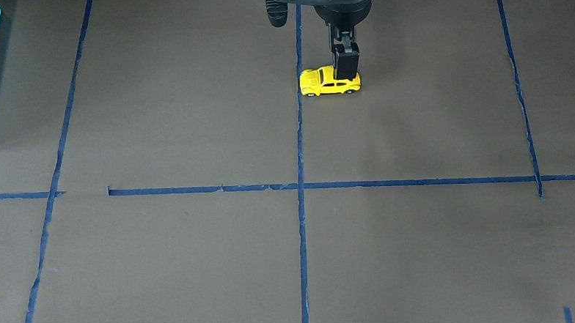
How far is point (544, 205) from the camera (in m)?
0.842
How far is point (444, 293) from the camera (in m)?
0.775
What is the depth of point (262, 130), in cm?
87.3
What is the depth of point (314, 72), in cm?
89.3
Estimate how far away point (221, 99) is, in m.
0.889
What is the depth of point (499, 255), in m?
0.805
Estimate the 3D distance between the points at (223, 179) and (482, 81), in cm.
49.4
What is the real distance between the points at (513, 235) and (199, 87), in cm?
59.0
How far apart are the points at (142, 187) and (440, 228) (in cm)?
48.5
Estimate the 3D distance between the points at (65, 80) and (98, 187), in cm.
21.7
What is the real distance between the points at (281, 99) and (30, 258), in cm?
46.3
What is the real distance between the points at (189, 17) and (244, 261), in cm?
47.2
